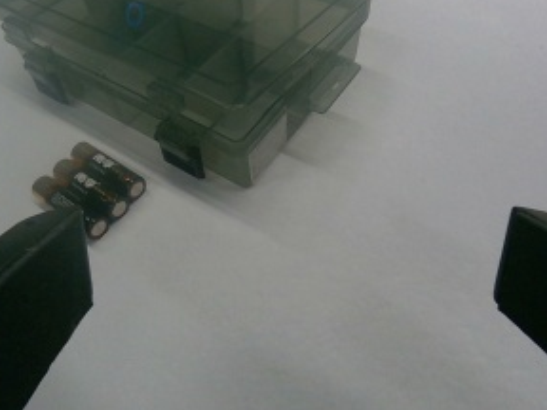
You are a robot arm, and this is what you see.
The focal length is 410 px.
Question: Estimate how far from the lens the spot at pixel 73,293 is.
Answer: About 81 mm

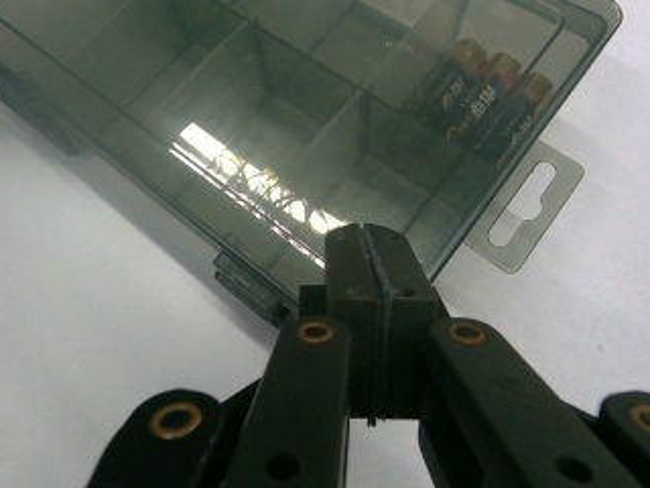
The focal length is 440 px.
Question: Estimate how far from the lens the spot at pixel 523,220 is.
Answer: About 167 mm

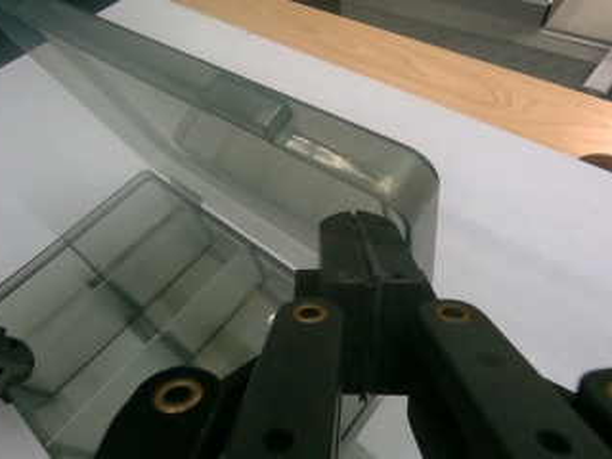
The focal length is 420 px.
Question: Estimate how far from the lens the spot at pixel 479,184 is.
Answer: About 279 mm

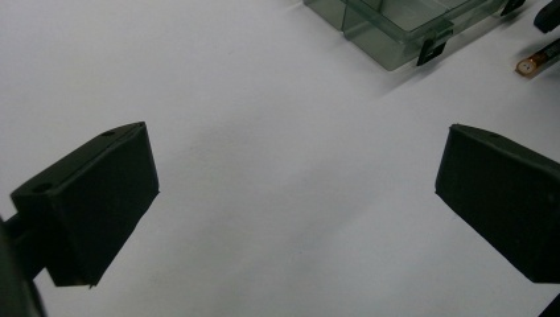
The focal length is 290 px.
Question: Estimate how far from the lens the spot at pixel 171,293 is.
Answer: About 162 mm

